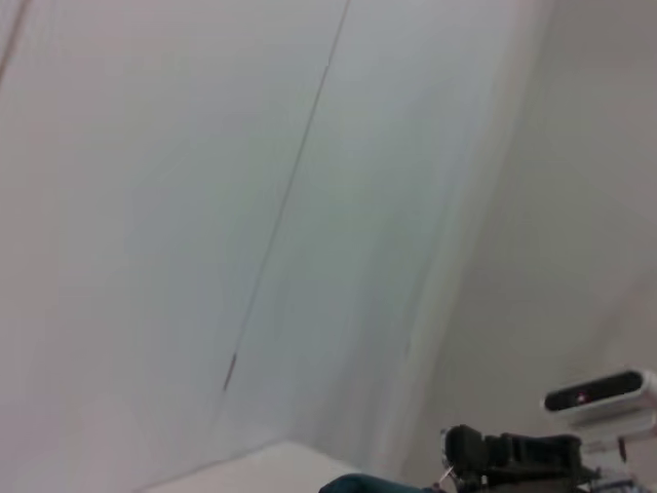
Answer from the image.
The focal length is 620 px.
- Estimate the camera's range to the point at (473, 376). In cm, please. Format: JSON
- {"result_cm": 158.5}
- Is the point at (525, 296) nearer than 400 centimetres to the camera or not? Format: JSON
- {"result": true}
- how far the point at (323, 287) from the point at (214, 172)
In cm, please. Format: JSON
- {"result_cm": 32.3}
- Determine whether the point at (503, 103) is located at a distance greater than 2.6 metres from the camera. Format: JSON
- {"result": false}
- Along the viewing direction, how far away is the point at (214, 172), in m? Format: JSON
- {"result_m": 0.580}
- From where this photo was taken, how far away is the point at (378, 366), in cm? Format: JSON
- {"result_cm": 117.6}
